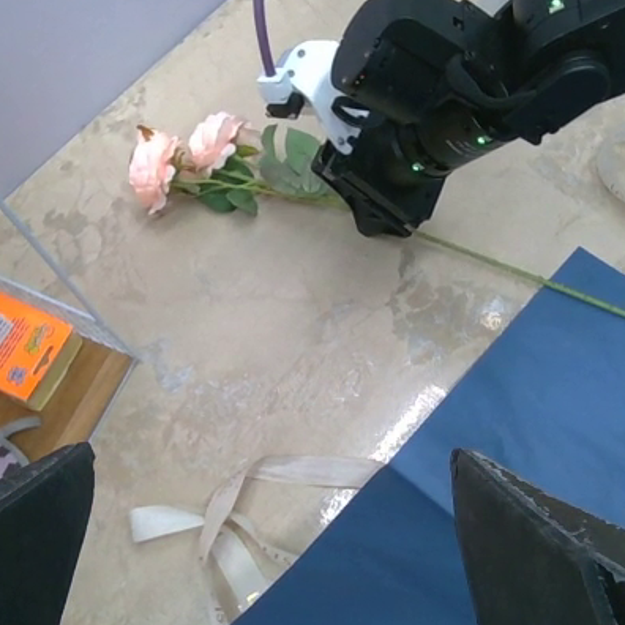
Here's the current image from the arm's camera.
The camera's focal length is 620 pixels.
The cream ribbon at <155, 521> is how far from the camera, in centimeters?
About 47.9 centimetres
Check whether the cream ribbon at <155, 521> lies right of the TCP. True or false?
False
